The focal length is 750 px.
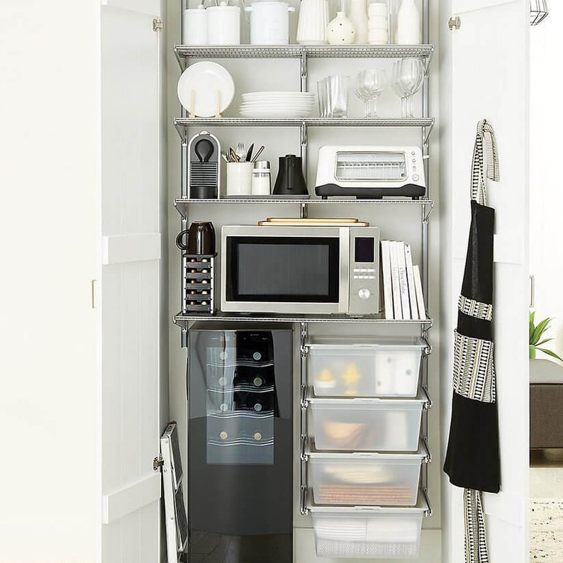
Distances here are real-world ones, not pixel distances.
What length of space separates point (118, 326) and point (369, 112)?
1.20 m

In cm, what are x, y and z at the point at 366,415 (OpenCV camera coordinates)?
(31, 49, 272)

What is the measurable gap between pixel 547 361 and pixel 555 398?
0.57 m

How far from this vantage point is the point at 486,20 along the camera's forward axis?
8.12 ft

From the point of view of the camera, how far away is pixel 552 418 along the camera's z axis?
3.91 m

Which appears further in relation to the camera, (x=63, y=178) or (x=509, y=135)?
(x=63, y=178)

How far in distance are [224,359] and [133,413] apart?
37 cm

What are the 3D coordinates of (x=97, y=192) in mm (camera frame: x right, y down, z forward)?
(-592, -287, 2406)

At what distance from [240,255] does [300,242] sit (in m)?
0.22

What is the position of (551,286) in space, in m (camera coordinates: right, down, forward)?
(1.84, 0.04, 5.10)

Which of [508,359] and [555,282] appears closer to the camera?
[508,359]

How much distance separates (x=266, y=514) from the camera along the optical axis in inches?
107

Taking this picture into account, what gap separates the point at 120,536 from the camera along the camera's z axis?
255 cm

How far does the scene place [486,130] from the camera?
247 cm

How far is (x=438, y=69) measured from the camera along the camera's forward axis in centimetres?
288

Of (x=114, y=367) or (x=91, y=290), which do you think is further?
(x=91, y=290)

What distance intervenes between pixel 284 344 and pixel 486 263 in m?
0.76

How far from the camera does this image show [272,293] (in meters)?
2.64

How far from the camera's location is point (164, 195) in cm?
291

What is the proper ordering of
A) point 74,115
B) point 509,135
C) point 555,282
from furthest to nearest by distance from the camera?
1. point 555,282
2. point 74,115
3. point 509,135

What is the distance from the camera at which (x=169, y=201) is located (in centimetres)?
296

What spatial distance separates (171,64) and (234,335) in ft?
3.59

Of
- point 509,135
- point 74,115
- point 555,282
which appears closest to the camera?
point 509,135
